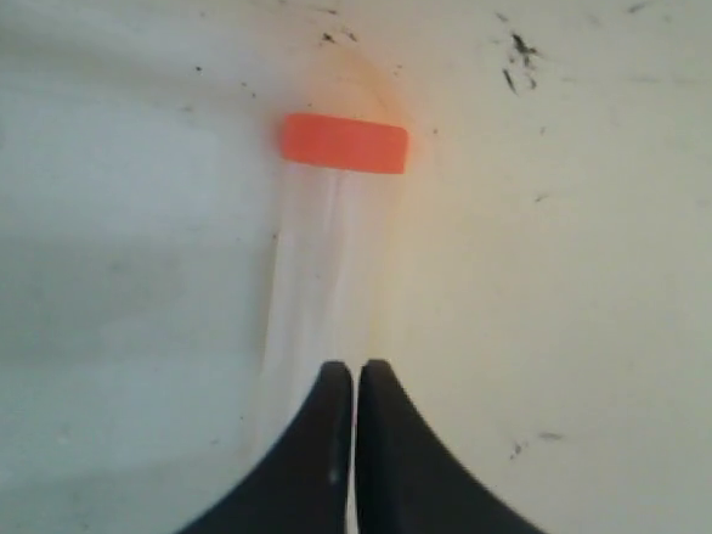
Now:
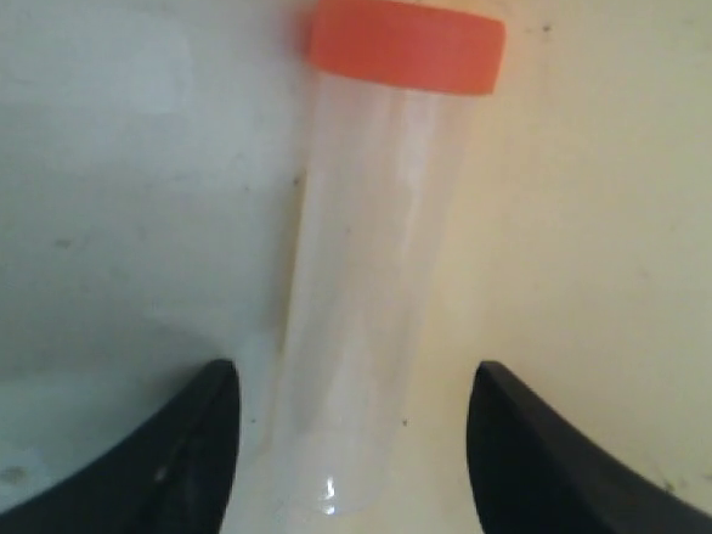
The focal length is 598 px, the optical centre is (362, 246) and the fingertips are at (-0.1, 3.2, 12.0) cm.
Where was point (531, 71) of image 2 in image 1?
[430, 158]
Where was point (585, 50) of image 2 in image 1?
[457, 143]
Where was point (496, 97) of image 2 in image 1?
[406, 175]
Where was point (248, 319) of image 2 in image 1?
[235, 343]
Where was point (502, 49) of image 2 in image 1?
[407, 145]
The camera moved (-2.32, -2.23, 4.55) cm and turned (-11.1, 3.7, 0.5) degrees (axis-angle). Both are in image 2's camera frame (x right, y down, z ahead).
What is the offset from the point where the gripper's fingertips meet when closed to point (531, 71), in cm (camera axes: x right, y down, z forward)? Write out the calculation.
Match in image 1: (430, 158)
Lens distortion: small
Corrected for the turn = (430, 158) rotated by (11.1, -3.7, -0.5) degrees = (392, 35)
Parallax in x = 392 − 531 = -139 px
Pixels from centre = 392 − 362 = 30 px
Depth = (focal length × move right − pixels from centre × move ahead) ÷ parallax = (598 × (-2.32) − 30 × 4.55) ÷ (-139) = (-1387.36 − 136.5) ÷ (-139) = -1523.86 ÷ (-139) = 11.0 cm
Right of the camera = (x − centre x) × depth ÷ focal length = (531 − 362) × 11.0 ÷ 598 = 3.1 cm
Down from the camera = (y − centre y) × depth ÷ focal length = (71 − 246) × 11.0 ÷ 598 = -3.2 cm
From the fingertips = (right, down, depth) − fingertips = (3.1, -3.2, 11.0) − (-0.1, 3.2, 12.0) = (3.2, -6.4, -1.0) cm
Would the fingertips close on that exact spot? no
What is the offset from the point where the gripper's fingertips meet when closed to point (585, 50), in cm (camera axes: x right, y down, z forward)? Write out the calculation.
Match in image 1: (457, 143)
Lens distortion: small
Corrected for the turn = (457, 143) rotated by (11.1, -3.7, -0.5) degrees = (420, 19)
Parallax in x = 420 − 585 = -165 px
Pixels from centre = 420 − 362 = 58 px
Depth = (focal length × move right − pixels from centre × move ahead) ÷ parallax = (598 × (-2.32) − 58 × 4.55) ÷ (-165) = (-1387.36 − 263.9) ÷ (-165) = -1651.26 ÷ (-165) = 10.0 cm
Right of the camera = (x − centre x) × depth ÷ focal length = (585 − 362) × 10.0 ÷ 598 = 3.7 cm
Down from the camera = (y − centre y) × depth ÷ focal length = (50 − 246) × 10.0 ÷ 598 = -3.3 cm
From the fingertips = (right, down, depth) − fingertips = (3.7, -3.3, 10.0) − (-0.1, 3.2, 12.0) = (3.8, -6.5, -2.0) cm
Would the fingertips close on that exact spot? no
